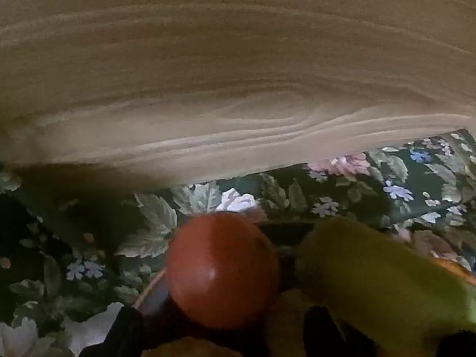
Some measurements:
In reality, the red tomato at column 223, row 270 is 4.5 centimetres wide.
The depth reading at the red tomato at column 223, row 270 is 12.6 centimetres.
